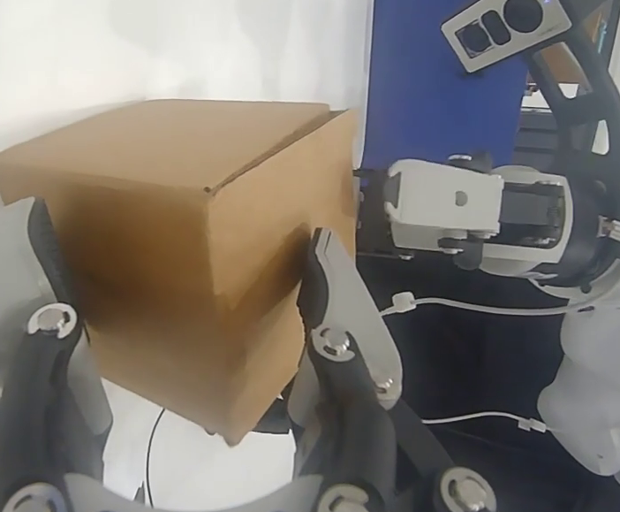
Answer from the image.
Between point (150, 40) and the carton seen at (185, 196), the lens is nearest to the carton seen at (185, 196).
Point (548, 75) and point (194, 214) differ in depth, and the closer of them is point (194, 214).
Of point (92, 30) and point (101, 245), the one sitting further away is point (92, 30).
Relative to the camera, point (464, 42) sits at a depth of 0.237 m.
